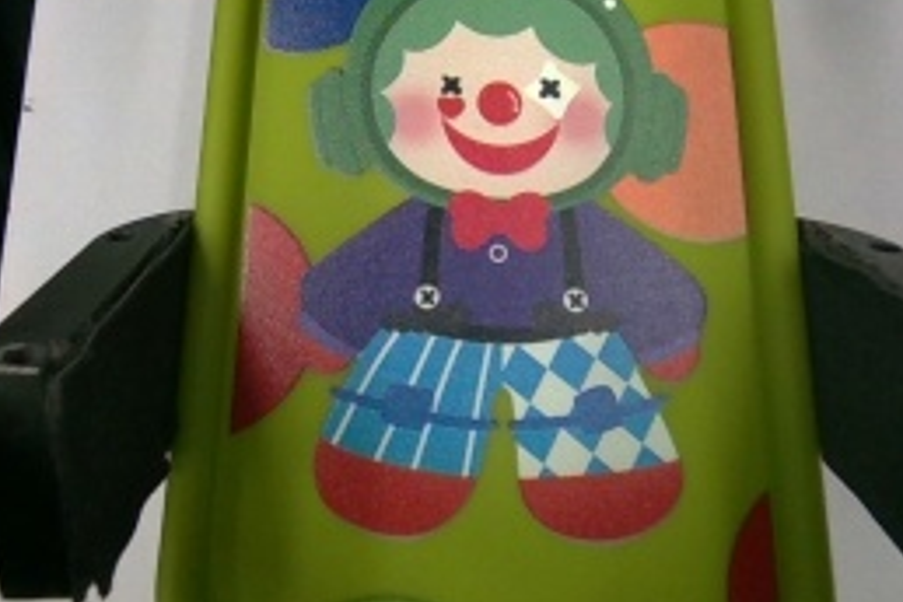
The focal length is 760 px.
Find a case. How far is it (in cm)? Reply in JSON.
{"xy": [495, 215], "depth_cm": 8.2}
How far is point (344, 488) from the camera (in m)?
0.07
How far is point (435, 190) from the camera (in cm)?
8.3
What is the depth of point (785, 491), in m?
0.07
